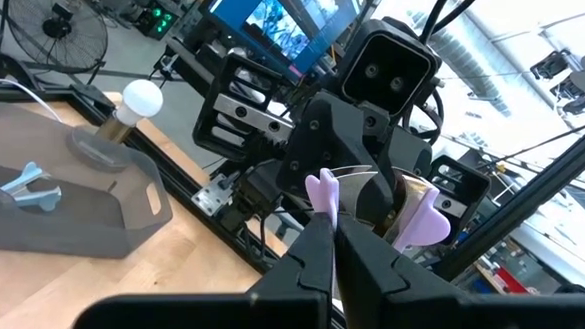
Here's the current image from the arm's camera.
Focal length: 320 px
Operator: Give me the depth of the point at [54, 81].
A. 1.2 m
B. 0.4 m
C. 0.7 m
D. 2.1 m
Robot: D.
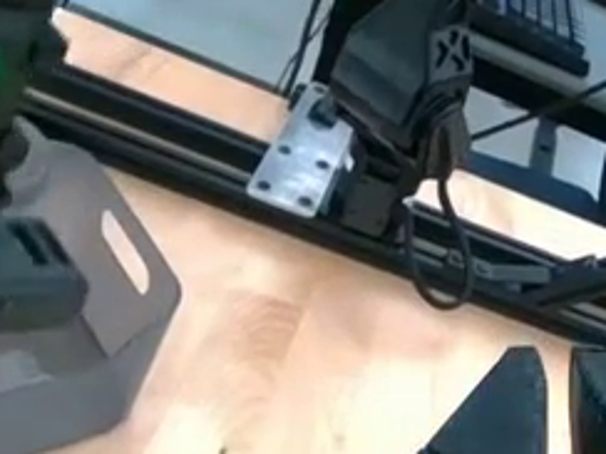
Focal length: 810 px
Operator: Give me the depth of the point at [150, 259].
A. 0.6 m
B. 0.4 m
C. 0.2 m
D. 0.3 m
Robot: B.
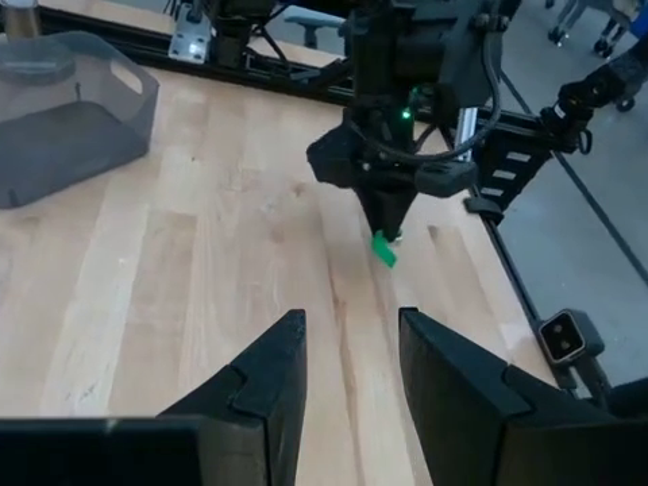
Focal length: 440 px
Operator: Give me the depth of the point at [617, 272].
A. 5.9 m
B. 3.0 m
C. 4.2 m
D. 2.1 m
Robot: D.
